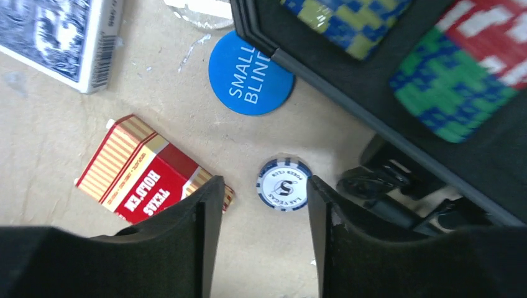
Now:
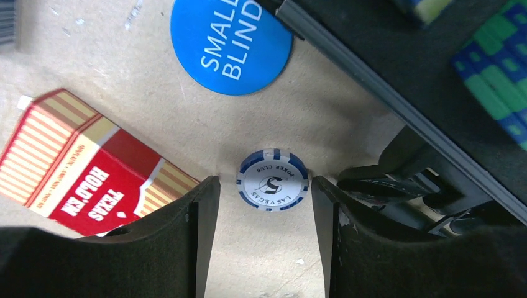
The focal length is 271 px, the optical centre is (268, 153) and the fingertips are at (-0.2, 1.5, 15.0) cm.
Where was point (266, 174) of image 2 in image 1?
[280, 178]
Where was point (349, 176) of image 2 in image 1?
[344, 176]
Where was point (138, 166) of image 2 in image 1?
[182, 170]
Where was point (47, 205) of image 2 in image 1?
[114, 202]
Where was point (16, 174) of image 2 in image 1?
[97, 176]
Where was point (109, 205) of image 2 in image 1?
[159, 202]
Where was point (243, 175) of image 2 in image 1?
[262, 179]
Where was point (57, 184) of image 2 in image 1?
[123, 184]
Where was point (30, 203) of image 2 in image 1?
[102, 200]
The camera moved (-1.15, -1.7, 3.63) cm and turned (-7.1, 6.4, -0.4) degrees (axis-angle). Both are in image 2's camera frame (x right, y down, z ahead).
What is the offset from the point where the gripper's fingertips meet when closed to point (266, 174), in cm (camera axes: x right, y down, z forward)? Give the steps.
In image 1: (280, 178)
Lens distortion: small
With the camera's turn undone = (280, 178) rotated by (7.1, -6.4, 0.4) degrees = (250, 144)
Shift in y = 144 - 174 = -30 px
Pixels from centre = 144 - 153 = -9 px
Depth = (focal length * move down - pixels from centre * move ahead) / shift = (271 * (-1.7) - (-9) * 3.63) / (-30) = (-460.7 - (-32.67)) / (-30) = -428.03 / (-30) = 14.3 cm
Right of the camera = (x - centre x) * depth / focal length = (266 - 268) * 14.3 / 271 = -0.1 cm
Down from the camera = (y - centre y) * depth / focal length = (174 - 153) * 14.3 / 271 = 1.1 cm
Offset = (right, down, depth) - fingertips = (-0.1, 1.1, 14.3) - (-0.2, 1.5, 15.0) = (0.1, -0.4, -0.7) cm
Between the fingers? yes
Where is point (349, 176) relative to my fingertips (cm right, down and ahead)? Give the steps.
In image 1: (344, 176)
Lens distortion: small
With the camera's turn undone = (344, 176) rotated by (7.1, -6.4, 0.4) degrees = (312, 143)
Shift in x = 312 - 349 = -37 px
Pixels from centre = 312 - 268 = 44 px
Depth = (focal length * move right - pixels from centre * move ahead) / shift = (271 * (-1.15) - 44 * 3.63) / (-37) = (-311.65 - 159.72) / (-37) = -471.37 / (-37) = 12.7 cm
Right of the camera = (x - centre x) * depth / focal length = (349 - 268) * 12.7 / 271 = 3.8 cm
Down from the camera = (y - centre y) * depth / focal length = (176 - 153) * 12.7 / 271 = 1.1 cm
Offset = (right, down, depth) - fingertips = (3.8, 1.1, 12.7) - (-0.2, 1.5, 15.0) = (4.0, -0.4, -2.3) cm
Between the fingers? no
